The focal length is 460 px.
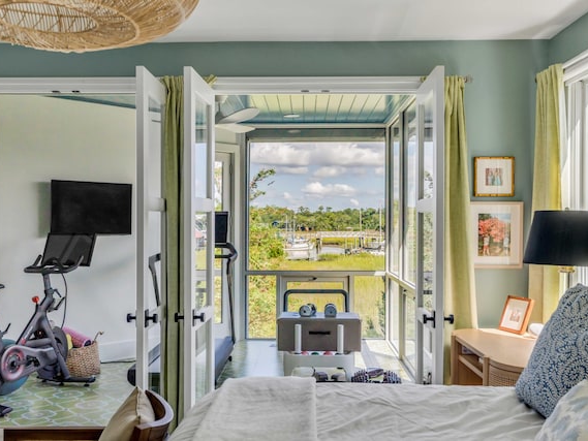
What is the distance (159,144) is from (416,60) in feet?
5.79

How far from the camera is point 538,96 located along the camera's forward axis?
2.96 metres

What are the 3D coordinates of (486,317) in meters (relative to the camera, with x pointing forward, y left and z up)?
(3.08, -1.26, -0.64)

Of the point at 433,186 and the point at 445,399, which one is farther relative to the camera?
the point at 433,186

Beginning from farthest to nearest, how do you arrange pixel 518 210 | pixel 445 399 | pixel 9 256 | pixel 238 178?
pixel 238 178
pixel 9 256
pixel 518 210
pixel 445 399

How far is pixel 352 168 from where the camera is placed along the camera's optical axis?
5.54 m

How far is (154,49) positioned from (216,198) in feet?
8.09

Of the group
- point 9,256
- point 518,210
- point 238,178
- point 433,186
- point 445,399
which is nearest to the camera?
point 445,399

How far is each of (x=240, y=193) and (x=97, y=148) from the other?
5.33ft

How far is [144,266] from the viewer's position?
8.00 ft

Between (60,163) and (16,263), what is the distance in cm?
103

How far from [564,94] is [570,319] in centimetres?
177

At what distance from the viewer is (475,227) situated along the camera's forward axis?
10.1ft

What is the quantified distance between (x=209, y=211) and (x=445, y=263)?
1555 mm

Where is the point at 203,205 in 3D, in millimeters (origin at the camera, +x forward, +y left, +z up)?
(2836, 558, 95)

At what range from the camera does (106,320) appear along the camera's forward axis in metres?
4.72

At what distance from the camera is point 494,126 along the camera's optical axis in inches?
121

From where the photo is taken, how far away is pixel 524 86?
308cm

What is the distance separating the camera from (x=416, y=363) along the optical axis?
3018mm

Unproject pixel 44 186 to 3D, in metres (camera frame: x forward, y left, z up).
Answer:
(4.44, 2.41, 0.33)

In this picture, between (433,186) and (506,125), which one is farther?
(506,125)

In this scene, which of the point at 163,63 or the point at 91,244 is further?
the point at 91,244

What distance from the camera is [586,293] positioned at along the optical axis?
5.57 ft
